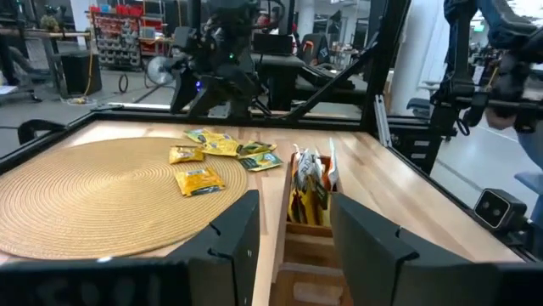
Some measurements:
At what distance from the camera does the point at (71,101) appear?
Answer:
309 cm
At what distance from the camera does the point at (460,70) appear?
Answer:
75 cm
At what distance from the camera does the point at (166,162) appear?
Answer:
50 cm
